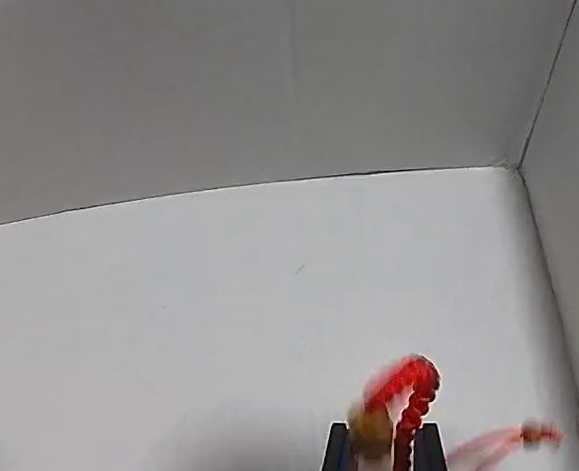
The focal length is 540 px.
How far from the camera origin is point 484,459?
0.164 metres

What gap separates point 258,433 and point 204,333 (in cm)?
4.4

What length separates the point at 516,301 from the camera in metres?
0.192

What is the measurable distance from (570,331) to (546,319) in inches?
0.50

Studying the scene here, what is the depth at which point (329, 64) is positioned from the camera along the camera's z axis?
18.0 cm

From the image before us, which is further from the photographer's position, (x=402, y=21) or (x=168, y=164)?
(x=168, y=164)

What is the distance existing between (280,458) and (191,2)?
0.152 metres

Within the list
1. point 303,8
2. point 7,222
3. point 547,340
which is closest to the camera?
point 303,8

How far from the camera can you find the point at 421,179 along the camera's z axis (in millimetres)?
225

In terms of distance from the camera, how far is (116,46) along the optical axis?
169 millimetres

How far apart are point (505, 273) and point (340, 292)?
6.5cm

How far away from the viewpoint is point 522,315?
18.8cm

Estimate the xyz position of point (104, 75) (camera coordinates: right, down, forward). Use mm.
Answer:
(-67, -57, 179)

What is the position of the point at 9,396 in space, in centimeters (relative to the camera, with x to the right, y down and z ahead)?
(-12.2, 6.2, 20.1)

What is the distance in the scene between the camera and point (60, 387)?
0.200m

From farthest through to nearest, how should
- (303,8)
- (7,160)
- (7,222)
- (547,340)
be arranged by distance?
1. (7,222)
2. (7,160)
3. (547,340)
4. (303,8)

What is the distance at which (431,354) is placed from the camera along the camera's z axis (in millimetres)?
186

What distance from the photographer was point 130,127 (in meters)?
0.202

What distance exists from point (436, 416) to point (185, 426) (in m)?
0.090

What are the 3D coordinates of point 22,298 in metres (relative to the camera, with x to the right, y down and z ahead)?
(-0.122, 0.024, 0.224)

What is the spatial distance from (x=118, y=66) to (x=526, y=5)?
13.6 centimetres

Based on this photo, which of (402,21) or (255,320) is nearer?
(402,21)
